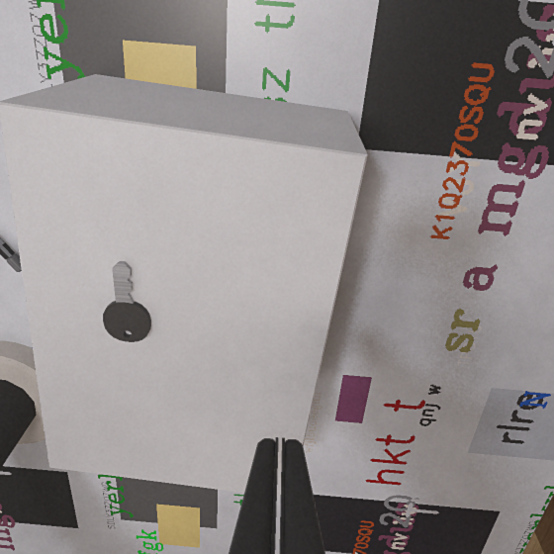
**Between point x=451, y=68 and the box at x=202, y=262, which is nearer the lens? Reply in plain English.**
For the box at x=202, y=262 versus point x=451, y=68, closer to the camera is the box at x=202, y=262.

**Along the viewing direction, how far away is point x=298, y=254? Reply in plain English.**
In camera coordinates, point x=298, y=254 has a depth of 8.1 inches.

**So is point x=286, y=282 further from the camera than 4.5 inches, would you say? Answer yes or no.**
Yes.

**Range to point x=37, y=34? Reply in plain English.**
The estimated depth of point x=37, y=34 from the camera is 10.3 inches.

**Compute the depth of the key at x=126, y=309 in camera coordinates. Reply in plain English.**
The key at x=126, y=309 has a depth from the camera of 8.7 inches.

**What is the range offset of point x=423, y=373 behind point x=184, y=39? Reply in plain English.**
Along the viewing axis, point x=423, y=373 lies beyond point x=184, y=39 by 3.9 inches.

